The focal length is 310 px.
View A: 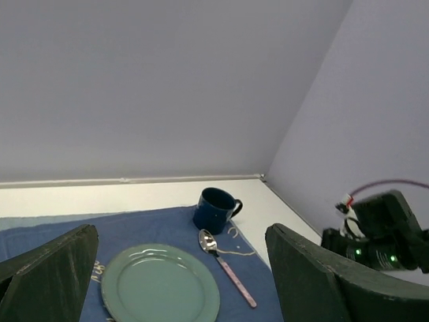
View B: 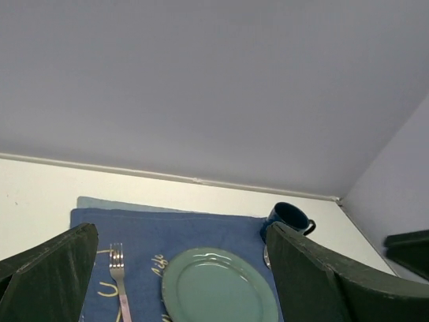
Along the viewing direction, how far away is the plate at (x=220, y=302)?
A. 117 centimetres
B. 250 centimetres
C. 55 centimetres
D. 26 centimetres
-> C
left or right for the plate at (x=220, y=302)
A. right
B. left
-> A
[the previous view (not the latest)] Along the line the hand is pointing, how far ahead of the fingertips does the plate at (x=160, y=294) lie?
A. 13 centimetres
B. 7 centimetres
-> A
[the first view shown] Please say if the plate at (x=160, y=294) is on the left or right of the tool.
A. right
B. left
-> B
